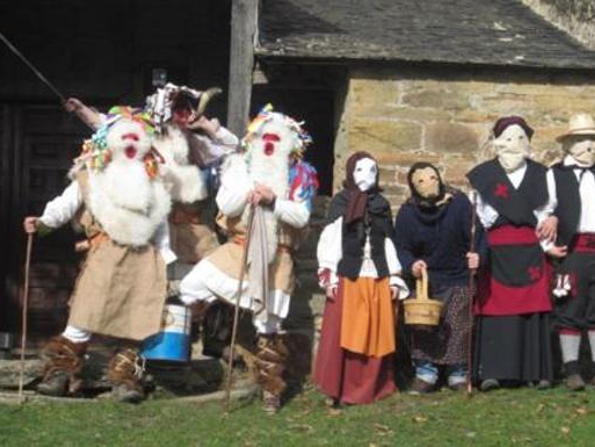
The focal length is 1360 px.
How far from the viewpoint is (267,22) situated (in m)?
10.9

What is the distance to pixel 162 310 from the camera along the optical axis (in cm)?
877

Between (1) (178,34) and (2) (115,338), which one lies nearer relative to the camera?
(2) (115,338)

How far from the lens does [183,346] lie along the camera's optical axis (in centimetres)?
881

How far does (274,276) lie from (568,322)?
1975mm

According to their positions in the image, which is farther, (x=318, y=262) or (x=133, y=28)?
(x=133, y=28)

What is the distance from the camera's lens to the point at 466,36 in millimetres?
11002

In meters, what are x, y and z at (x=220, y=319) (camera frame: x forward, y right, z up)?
(9.38, -0.53, -0.66)

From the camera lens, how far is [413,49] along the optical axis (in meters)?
10.5

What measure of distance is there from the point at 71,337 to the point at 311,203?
186 cm

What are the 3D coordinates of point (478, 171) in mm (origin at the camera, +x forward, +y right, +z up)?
(9336, 1237, 357)

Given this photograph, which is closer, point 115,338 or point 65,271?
point 115,338

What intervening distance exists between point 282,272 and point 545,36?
369cm

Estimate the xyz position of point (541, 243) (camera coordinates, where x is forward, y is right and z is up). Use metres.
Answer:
(9.13, 1.63, -0.13)

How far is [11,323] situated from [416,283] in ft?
13.1

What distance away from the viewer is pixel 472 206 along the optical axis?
361 inches

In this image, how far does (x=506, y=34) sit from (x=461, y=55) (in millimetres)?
938

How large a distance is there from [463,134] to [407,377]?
2.01 metres

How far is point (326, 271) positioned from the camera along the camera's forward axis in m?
9.07

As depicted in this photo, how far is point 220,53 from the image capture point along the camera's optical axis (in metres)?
11.9

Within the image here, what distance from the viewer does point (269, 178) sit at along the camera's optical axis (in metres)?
9.01
